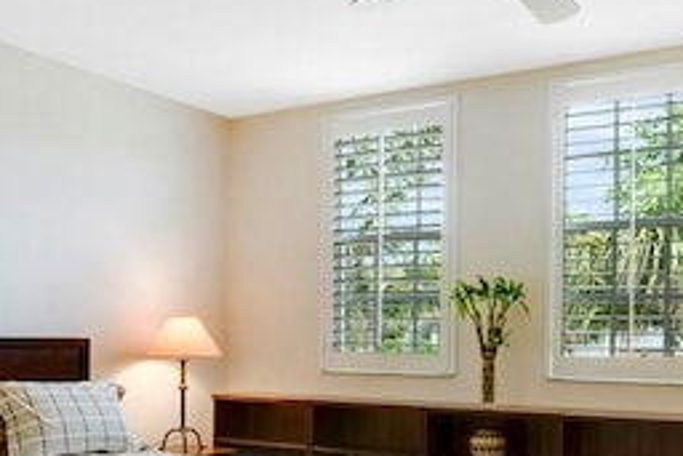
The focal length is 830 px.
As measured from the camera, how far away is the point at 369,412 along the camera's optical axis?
16.7ft

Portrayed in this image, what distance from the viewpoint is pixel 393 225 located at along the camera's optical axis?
208 inches

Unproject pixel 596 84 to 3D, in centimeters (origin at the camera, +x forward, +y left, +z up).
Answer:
(458, -141, 78)

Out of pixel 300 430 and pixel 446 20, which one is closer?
pixel 446 20

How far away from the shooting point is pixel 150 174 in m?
5.49

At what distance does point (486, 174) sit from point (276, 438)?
7.12 ft

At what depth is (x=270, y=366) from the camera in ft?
18.6

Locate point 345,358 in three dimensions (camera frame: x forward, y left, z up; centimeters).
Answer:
(535, -4, -86)

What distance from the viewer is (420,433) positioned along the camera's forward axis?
474 cm

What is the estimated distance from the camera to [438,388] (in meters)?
4.92

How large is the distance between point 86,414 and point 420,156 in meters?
2.46

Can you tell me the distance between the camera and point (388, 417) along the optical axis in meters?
5.00

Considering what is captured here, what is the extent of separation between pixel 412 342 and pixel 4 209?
2383 millimetres

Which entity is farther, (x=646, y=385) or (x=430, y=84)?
(x=430, y=84)

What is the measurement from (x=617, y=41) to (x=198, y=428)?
3547 mm

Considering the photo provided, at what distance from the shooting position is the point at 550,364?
451cm

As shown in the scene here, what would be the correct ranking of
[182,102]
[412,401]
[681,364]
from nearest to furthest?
[681,364]
[412,401]
[182,102]

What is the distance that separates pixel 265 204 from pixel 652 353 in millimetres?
2818

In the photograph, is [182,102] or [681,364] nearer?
[681,364]

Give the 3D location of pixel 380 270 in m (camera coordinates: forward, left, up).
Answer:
(5.29, -0.26, -0.28)

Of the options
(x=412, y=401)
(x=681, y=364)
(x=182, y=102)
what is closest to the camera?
(x=681, y=364)

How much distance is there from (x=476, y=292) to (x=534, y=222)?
52 cm

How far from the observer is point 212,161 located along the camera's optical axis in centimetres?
597
